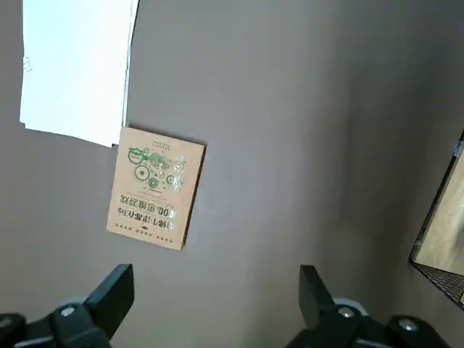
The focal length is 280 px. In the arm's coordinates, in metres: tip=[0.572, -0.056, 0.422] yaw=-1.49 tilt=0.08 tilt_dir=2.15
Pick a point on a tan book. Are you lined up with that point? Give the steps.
Tan book: at (156, 173)
Going straight down, the gripper lands at: (248, 168)
Error right in the picture ≈ -0.185 m
Error up in the picture ≈ -0.010 m
Picture right, in the arm's axes = (cos(yaw), sin(yaw)) = (cos(-1.49), sin(-1.49)) = (0.081, -0.997)
Picture up, in the arm's axes = (-sin(yaw), cos(yaw)) = (0.997, 0.081)
Move = error right × picture right + error up × picture up = -0.185 × (0.081, -0.997) + (-0.010) × (0.997, 0.081) = (-0.025, 0.184) m
Goal = tip + move = (0.572, -0.056) + (-0.025, 0.184) = (0.547, 0.128) m
Length of the move = √((-0.025)² + 0.184²) = 0.186 m
Lined up (within 0.02 m)? 0.186 ≥ 0.02, so no
